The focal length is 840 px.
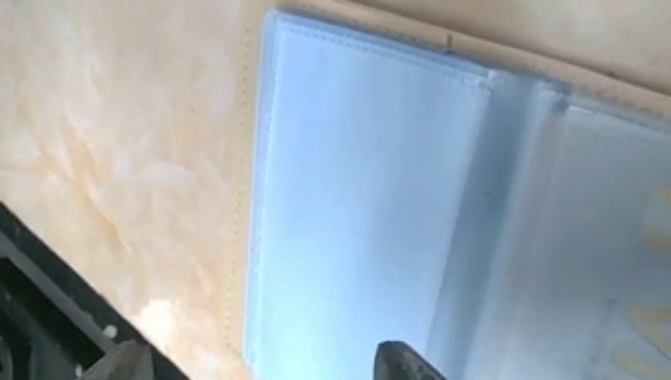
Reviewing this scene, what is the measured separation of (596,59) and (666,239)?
3.3 cm

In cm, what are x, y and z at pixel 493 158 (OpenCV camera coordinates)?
(2.9, -0.6, 15.7)

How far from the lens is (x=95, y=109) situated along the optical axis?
265mm

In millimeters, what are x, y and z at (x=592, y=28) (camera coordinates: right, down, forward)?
(44, -28, 149)

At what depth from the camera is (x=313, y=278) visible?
0.195 metres

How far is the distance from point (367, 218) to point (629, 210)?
2.18 inches

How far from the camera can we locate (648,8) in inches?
5.58

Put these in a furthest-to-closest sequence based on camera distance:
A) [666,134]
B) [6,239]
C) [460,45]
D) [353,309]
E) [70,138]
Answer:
1. [6,239]
2. [70,138]
3. [353,309]
4. [460,45]
5. [666,134]

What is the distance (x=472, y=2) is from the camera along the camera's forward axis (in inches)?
6.48

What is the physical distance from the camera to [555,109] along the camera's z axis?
0.148 metres

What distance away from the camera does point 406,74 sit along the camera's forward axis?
0.166 metres

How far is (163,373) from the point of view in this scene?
0.896ft

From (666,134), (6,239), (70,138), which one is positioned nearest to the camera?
(666,134)

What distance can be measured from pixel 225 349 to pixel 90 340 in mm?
91

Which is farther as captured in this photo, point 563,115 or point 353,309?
point 353,309

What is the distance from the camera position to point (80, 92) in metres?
0.270

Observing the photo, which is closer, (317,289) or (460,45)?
(460,45)

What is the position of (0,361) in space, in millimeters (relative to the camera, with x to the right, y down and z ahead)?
(-138, 71, 334)

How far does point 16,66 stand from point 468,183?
199 mm

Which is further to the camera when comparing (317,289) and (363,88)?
(317,289)

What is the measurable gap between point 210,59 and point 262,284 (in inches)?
2.41

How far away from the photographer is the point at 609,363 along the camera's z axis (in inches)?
6.01

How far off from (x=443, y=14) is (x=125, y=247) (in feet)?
0.471
